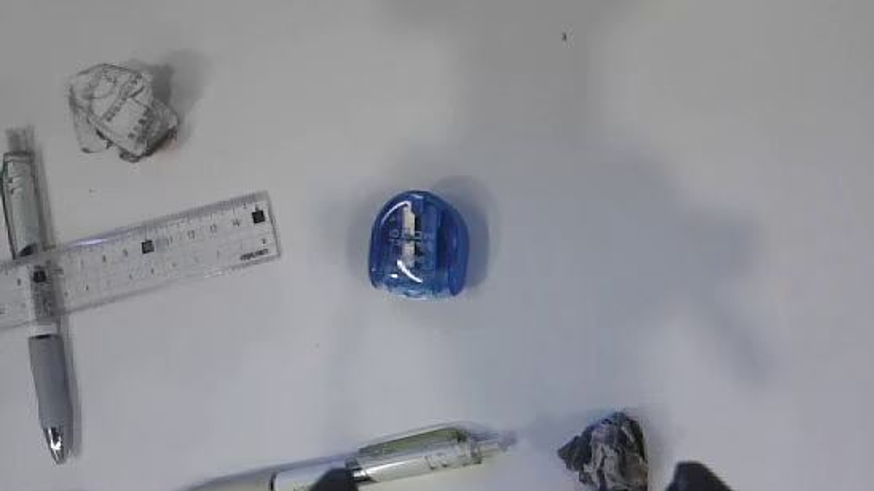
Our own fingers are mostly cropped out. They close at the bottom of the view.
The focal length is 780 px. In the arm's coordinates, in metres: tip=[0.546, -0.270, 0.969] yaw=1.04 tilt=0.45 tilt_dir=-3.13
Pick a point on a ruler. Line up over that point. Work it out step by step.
Ruler: at (228, 235)
Where the gripper would land: (611, 370)
Error right in the image ≈ -0.161 m
Error up in the image ≈ 0.055 m
Image right, in the arm's axes = (cos(yaw), sin(yaw)) = (cos(1.04), sin(1.04)) = (0.506, 0.862)
Image up, in the arm's axes = (-sin(yaw), cos(yaw)) = (-0.862, 0.506)
Move = error right × image right + error up × image up = -0.161 × (0.506, 0.862) + 0.055 × (-0.862, 0.506) = (-0.129, -0.111) m
New position = tip + move = (0.546, -0.270) + (-0.129, -0.111) = (0.417, -0.381) m
Distance to move = √((-0.129)² + (-0.111)²) = 0.170 m
Lined up already (within 0.02 m)? 0.170 ≥ 0.02, so no
